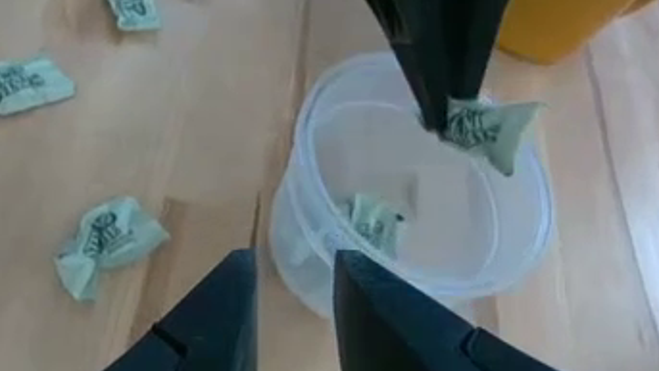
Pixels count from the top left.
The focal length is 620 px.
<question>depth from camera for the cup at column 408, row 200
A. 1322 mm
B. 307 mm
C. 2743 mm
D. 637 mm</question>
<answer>B.</answer>
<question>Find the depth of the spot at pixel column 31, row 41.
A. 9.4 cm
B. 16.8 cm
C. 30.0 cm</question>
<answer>C.</answer>
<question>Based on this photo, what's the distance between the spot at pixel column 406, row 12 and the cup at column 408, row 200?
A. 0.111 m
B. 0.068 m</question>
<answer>A.</answer>
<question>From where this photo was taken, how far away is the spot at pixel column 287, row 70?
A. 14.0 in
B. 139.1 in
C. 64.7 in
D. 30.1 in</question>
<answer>A.</answer>
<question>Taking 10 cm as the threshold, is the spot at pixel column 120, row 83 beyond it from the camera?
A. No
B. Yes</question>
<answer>B.</answer>
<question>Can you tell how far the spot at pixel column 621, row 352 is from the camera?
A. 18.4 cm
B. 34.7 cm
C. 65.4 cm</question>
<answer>B.</answer>
